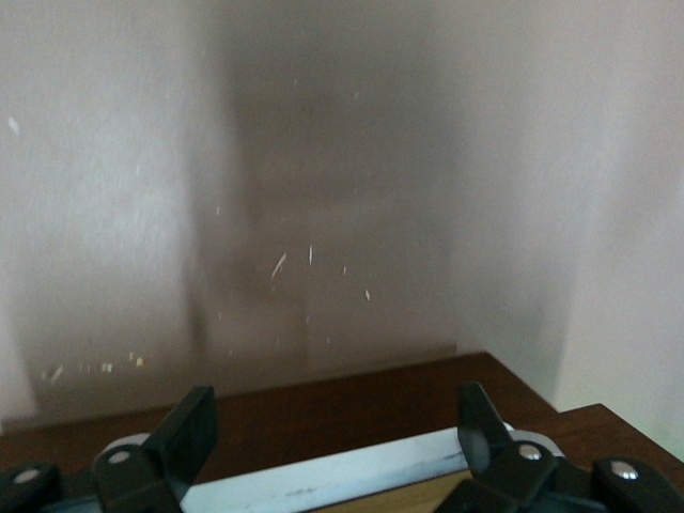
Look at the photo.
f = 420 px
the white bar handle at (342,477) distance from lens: 0.207 m
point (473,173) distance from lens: 0.283 m
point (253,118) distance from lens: 0.234 m
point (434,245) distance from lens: 0.291 m
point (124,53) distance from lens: 0.208 m
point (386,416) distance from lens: 0.251 m
